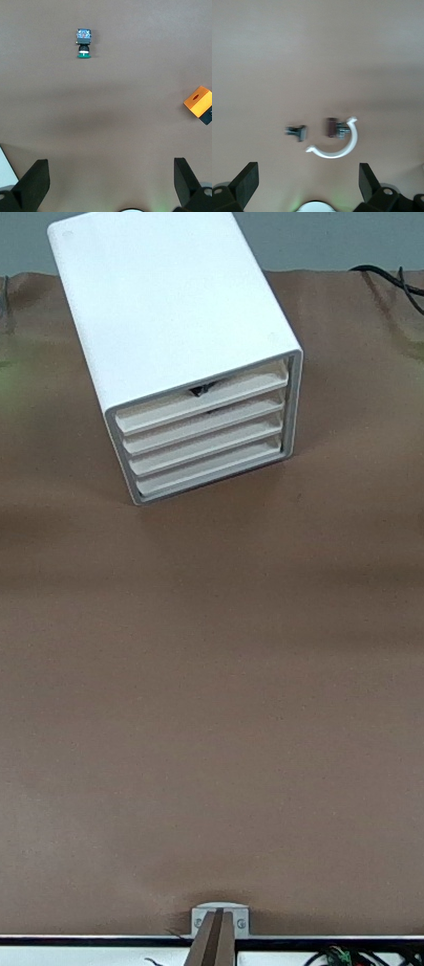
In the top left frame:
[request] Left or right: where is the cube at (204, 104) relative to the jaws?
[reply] right
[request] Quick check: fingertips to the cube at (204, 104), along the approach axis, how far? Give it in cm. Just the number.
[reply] 38.4
